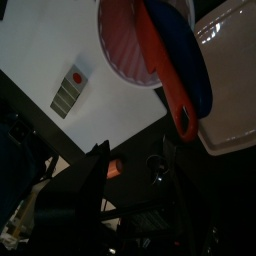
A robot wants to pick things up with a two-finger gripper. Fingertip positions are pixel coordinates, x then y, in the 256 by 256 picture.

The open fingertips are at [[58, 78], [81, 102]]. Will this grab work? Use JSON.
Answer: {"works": true}

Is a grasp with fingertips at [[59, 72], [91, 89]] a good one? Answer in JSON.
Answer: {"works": true}

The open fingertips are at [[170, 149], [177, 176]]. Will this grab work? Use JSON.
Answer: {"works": false, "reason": "misses"}

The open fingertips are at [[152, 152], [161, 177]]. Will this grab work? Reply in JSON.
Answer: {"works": true}

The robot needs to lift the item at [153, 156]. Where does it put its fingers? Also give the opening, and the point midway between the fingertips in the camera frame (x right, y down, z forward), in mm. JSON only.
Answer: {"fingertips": [[145, 171], [171, 163]], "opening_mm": 66, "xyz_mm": [66, 67, 359]}

